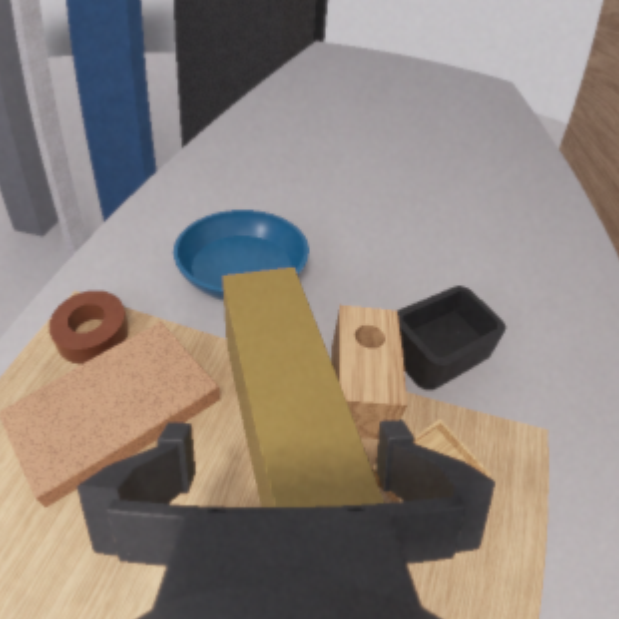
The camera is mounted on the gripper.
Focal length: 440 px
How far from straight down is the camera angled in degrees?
45°
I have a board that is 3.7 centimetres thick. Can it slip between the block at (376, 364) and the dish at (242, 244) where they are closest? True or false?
True
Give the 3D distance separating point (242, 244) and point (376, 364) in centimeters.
21.0 centimetres
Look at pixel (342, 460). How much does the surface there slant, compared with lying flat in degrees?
0°
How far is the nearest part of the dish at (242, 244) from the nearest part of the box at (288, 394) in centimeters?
3.2 centimetres
